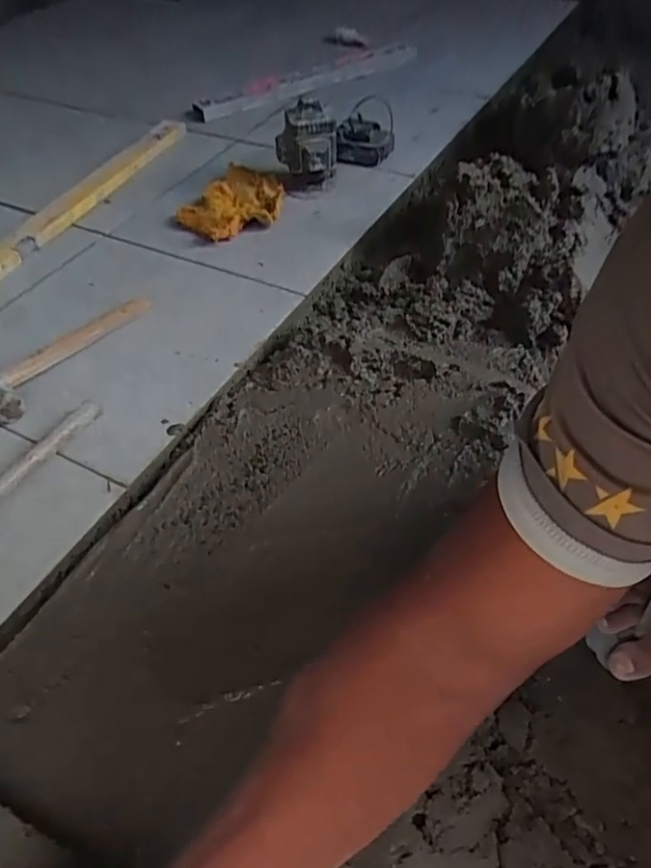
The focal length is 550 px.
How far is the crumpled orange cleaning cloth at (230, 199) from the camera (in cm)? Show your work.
Edges: (199, 237), (274, 175)
Physical size ≈ 16.3 cm
Size in the image = √((274 − 199)² + (237 − 175)²) = 97 px
Distance from the camera = focal length × physical size / size in the image = 550 × 16.3 / 97 = 92.4 cm
